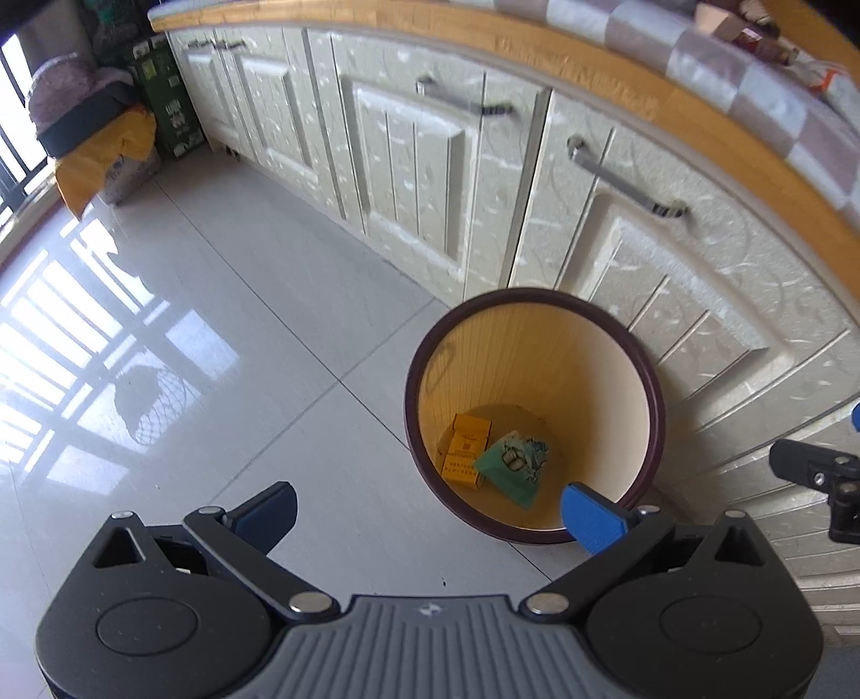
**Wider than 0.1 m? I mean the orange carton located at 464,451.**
No

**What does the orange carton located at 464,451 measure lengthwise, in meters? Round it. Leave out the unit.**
0.10

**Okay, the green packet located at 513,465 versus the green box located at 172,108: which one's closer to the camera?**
green packet

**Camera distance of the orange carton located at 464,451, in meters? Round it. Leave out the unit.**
0.56

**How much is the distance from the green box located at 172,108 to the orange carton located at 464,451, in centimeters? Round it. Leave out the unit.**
126

